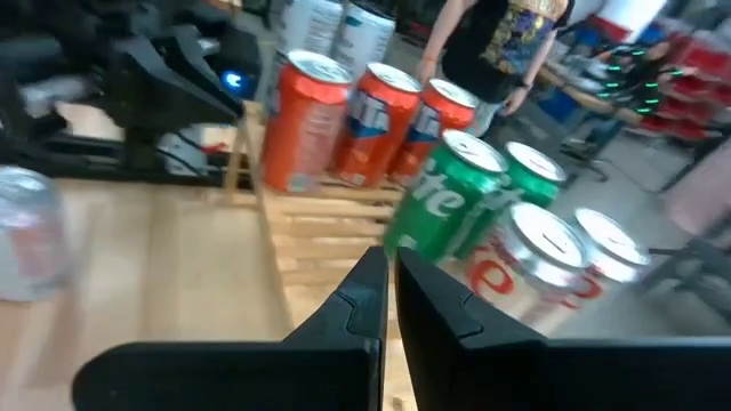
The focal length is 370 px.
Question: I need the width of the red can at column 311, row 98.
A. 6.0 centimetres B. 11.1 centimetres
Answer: A

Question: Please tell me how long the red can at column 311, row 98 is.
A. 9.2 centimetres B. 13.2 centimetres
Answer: B

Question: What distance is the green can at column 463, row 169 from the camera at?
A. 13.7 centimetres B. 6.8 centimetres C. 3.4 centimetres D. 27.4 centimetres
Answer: D

